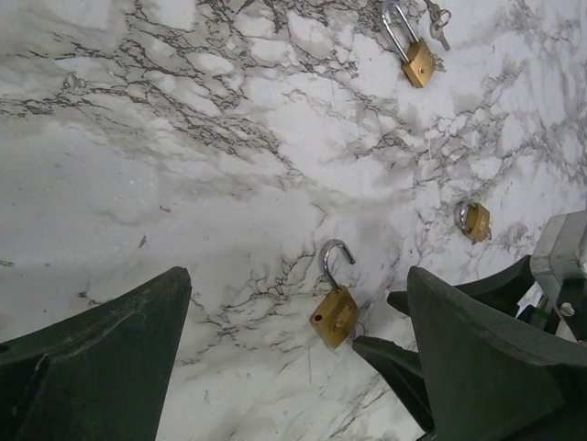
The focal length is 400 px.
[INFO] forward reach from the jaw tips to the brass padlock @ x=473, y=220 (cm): 19.4
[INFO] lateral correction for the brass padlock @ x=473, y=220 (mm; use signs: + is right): 177
